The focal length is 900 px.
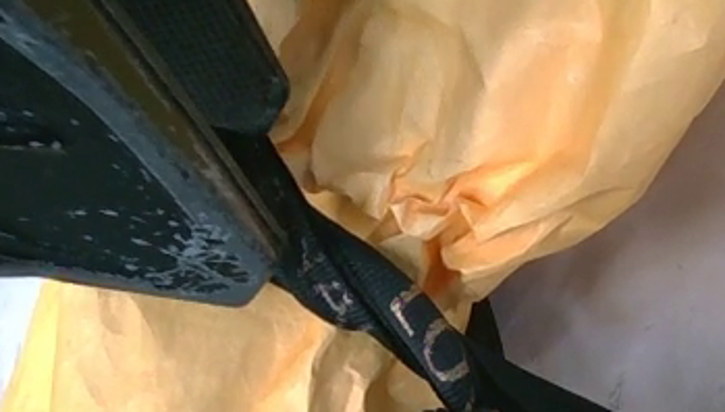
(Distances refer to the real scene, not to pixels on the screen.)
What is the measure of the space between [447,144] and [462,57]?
13 mm

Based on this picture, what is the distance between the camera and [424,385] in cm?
15.0

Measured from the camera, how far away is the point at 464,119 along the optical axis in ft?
0.432

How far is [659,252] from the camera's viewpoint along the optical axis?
16.3cm

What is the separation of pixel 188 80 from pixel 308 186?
0.027 m

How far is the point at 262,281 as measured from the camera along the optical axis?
0.125 meters

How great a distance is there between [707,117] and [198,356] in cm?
10.1

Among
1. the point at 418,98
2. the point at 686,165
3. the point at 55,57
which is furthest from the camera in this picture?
the point at 686,165

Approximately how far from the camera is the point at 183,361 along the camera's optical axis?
0.520 feet

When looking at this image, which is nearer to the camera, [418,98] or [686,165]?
[418,98]

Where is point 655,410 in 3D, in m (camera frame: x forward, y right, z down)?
(0.159, 0.054, 0.038)

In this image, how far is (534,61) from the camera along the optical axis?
0.406ft

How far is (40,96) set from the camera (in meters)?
0.098

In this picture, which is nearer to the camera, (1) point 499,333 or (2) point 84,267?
(2) point 84,267

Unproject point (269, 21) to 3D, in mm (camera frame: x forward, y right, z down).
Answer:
(150, -14, -29)

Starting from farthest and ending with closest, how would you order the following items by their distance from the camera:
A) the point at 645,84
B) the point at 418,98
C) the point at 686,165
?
the point at 686,165
the point at 418,98
the point at 645,84

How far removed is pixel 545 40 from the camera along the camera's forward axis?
0.400 feet

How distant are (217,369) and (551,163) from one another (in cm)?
6.9

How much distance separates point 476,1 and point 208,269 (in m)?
0.051

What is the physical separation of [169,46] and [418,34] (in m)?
0.035

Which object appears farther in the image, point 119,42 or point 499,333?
point 499,333

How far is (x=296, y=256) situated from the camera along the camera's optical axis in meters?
0.141

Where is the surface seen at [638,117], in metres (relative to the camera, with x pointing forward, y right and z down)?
(0.114, 0.036, -0.011)
